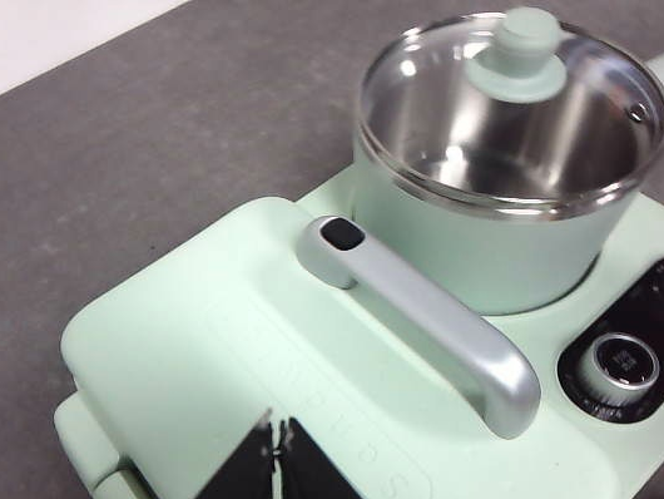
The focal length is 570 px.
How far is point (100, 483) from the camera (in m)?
0.277
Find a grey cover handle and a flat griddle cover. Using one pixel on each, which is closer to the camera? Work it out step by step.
Grey cover handle: pixel (425, 326), depth ≈ 25.5 cm
Flat griddle cover: pixel (229, 376), depth ≈ 28.7 cm
Compare the depths: 25.5 < 28.7
Closer to the camera: grey cover handle
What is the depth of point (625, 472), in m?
0.277
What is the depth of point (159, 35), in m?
0.638
